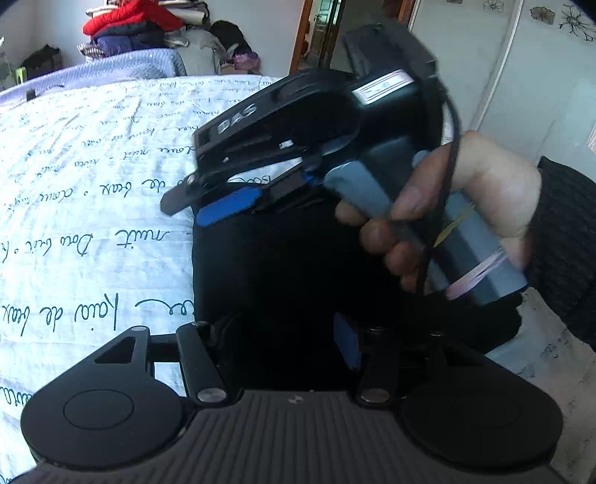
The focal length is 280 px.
Which one is more distant from the lens: the point at (173, 152) or the point at (223, 76)?
1: the point at (223, 76)
2: the point at (173, 152)
1
How far apart, point to point, are the point at (143, 288) and the point at (412, 316)?
1: 17.8 cm
2: 34.8 cm
1
Determine whether the point at (422, 105) is positioned at a distance of less than 20 cm from the camera.
1: No
2: Yes
2
Distance from camera: which is greater, the point at (143, 288) or the point at (208, 23)?
1: the point at (208, 23)
2: the point at (143, 288)
1
Give me the depth of the point at (412, 316).
1: 17.1 cm
2: 80.1 cm
3: 37.0 cm
1
Give the depth of the point at (230, 18) relative to the camera.
1: 166.2 cm
2: 81.0 cm
3: 341.3 cm
4: 39.4 cm
1
